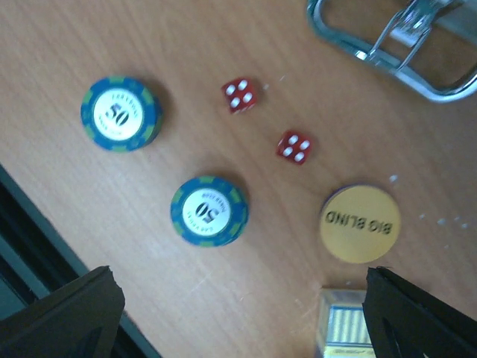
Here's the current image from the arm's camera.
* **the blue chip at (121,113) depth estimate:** 6 inches
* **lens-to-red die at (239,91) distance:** 6 inches
